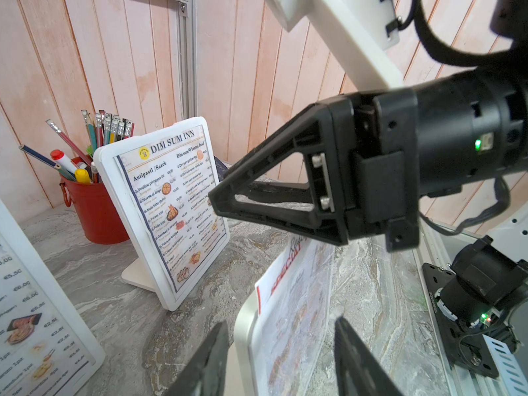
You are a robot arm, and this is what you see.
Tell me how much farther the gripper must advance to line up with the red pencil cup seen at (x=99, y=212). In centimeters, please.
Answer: 23.9
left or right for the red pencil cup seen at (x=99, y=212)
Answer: left
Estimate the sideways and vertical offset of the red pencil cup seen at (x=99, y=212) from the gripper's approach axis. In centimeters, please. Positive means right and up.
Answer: -28.1, -8.0
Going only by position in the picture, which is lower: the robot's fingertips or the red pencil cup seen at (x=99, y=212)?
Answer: the robot's fingertips
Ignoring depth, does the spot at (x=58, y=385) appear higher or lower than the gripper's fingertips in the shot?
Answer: lower
